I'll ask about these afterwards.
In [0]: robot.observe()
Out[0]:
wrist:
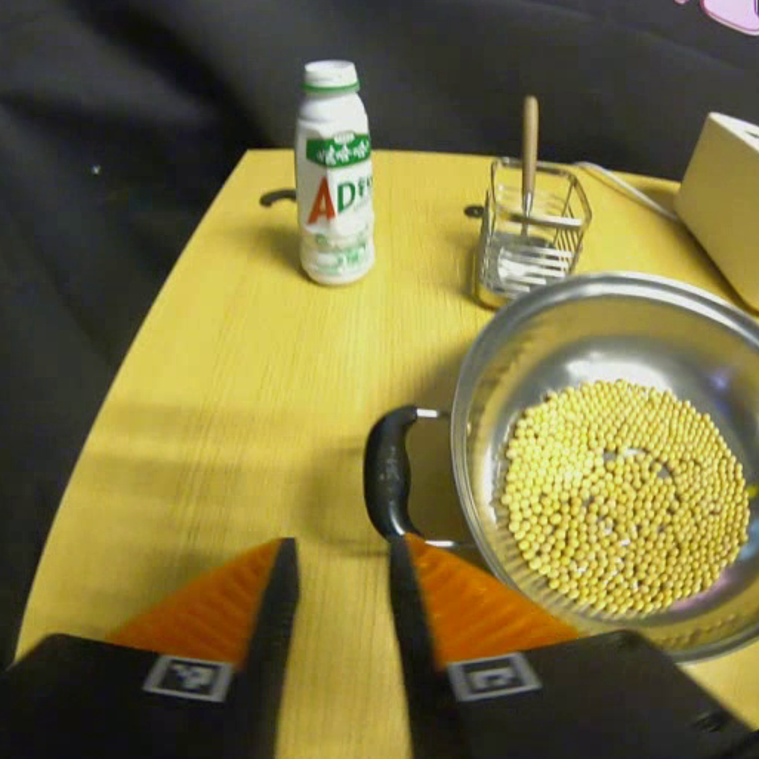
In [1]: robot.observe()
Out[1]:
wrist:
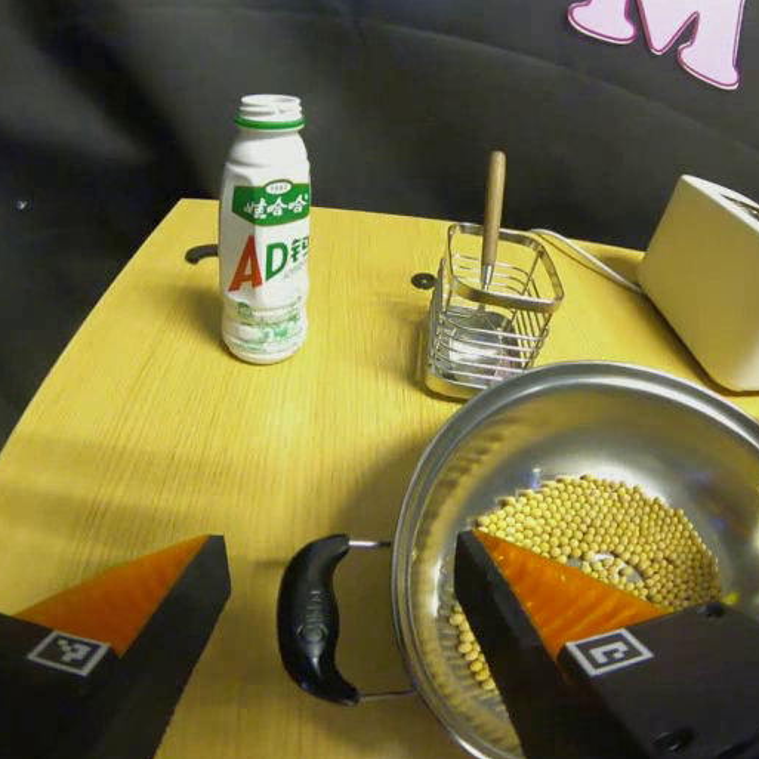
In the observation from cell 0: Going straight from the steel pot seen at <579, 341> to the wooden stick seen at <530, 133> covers 20.3cm.
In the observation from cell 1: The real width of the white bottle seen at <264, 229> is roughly 5.3cm.
